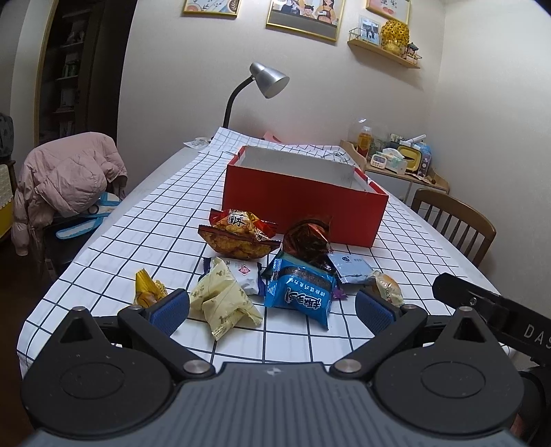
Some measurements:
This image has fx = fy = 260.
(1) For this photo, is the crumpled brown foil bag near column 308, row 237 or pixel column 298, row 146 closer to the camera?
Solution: the crumpled brown foil bag near column 308, row 237
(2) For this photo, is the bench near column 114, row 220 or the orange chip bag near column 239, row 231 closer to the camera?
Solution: the orange chip bag
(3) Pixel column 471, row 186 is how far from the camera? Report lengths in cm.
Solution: 103.2 centimetres
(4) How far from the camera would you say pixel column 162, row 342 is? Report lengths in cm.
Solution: 7.0 centimetres
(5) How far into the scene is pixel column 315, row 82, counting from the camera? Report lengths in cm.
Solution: 118.6 centimetres
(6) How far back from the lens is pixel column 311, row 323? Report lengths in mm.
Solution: 268 millimetres
